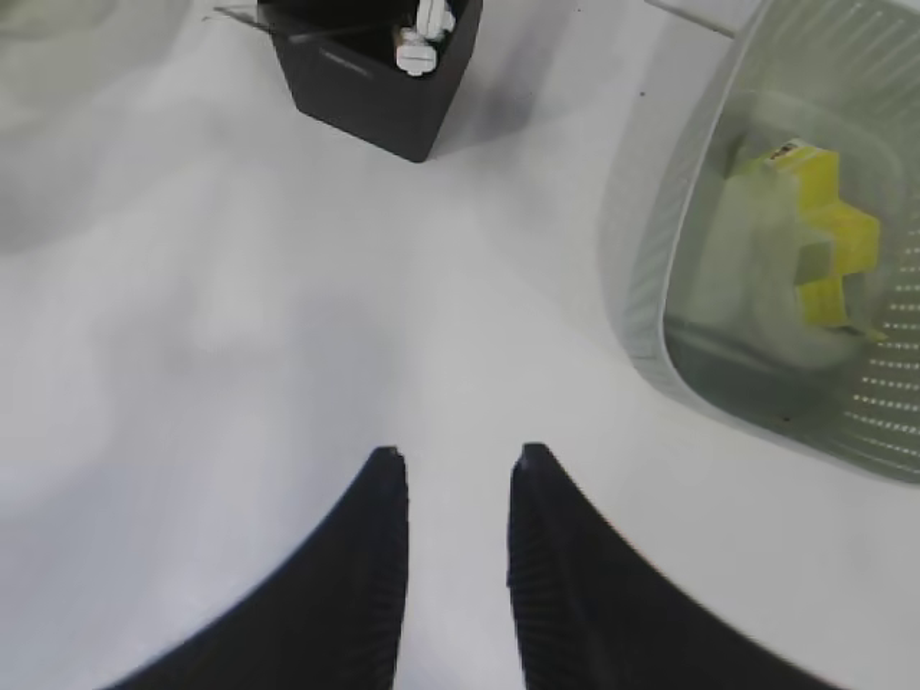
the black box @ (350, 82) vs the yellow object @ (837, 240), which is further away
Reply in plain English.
Of the black box @ (350, 82) and the yellow object @ (837, 240), the one with the larger depth is the yellow object.
